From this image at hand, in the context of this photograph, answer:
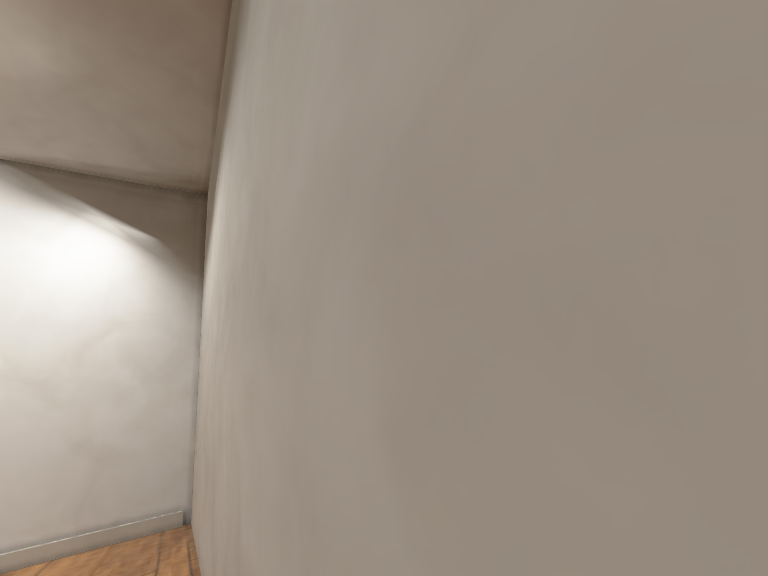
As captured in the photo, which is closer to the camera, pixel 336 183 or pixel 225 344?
pixel 336 183

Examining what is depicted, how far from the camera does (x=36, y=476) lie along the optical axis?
2004mm

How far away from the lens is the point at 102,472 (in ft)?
7.051

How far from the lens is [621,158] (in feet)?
0.348

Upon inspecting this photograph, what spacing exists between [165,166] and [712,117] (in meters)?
3.478

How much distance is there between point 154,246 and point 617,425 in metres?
3.396

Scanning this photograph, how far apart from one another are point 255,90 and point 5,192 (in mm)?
2960

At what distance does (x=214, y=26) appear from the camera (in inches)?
75.22

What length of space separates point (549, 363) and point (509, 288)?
0.110ft

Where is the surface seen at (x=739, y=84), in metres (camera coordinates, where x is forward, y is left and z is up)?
(0.084, -0.090, 0.051)

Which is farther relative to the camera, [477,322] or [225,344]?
[225,344]

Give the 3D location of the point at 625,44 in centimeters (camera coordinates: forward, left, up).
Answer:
(10.7, -7.8, 7.8)

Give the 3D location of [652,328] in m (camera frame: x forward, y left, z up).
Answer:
(0.096, -0.078, -0.012)

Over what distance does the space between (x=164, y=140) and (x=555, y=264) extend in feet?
10.562

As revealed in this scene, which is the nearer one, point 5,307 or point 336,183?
point 336,183

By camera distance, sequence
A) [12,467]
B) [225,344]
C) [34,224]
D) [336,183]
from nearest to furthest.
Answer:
[336,183] < [225,344] < [12,467] < [34,224]

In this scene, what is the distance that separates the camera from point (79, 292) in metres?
2.442

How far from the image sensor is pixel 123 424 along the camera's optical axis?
2.287 metres

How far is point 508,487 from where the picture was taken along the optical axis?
0.135m

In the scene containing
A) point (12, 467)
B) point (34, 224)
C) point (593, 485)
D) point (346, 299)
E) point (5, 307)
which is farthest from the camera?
point (34, 224)

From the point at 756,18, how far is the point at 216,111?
292.7 cm

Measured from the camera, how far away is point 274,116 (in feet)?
1.965

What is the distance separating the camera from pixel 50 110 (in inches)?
87.60
